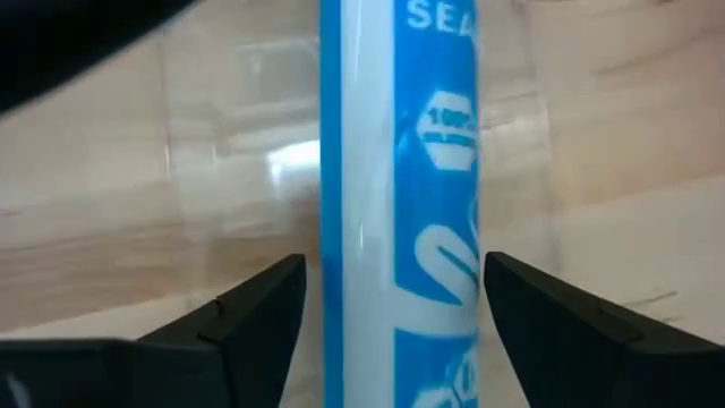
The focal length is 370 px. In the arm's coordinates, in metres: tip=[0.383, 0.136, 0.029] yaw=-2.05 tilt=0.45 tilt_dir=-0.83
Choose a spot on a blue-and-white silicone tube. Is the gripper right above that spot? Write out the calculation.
Blue-and-white silicone tube: at (399, 43)
Where the gripper would land: (399, 272)
Gap right in the image ≈ -0.005 m
Gap up in the image ≈ 0.057 m
Image right, in the arm's axes = (cos(yaw), sin(yaw)) = (cos(-2.05), sin(-2.05)) = (-0.461, -0.887)
Image up, in the arm's axes = (-sin(yaw), cos(yaw)) = (0.887, -0.461)
Move = gap right × image right + gap up × image up = -0.005 × (-0.461, -0.887) + 0.057 × (0.887, -0.461) = (0.053, -0.022) m
New position = tip + move = (0.383, 0.136) + (0.053, -0.022) = (0.436, 0.114) m
Length of the move = √(0.053² + (-0.022)²) = 0.057 m
Lined up (within 0.02 m)? 0.057 ≥ 0.02, so no
